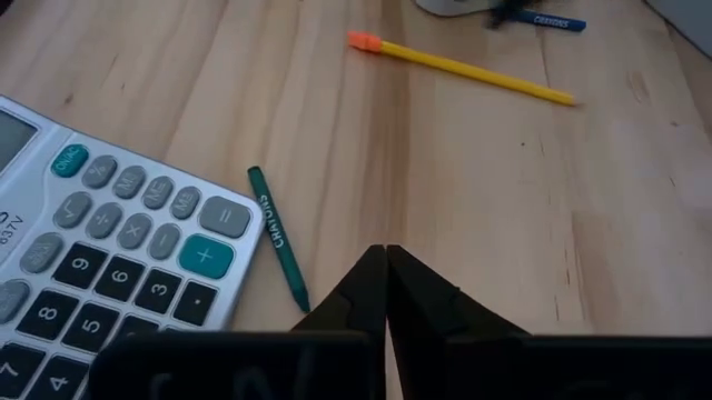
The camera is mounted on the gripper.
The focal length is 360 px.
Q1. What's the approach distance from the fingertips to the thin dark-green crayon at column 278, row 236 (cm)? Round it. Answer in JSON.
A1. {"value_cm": 8}

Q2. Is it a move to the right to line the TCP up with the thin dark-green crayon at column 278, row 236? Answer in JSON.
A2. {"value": false}

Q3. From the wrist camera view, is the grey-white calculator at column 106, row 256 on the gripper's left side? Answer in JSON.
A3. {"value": true}

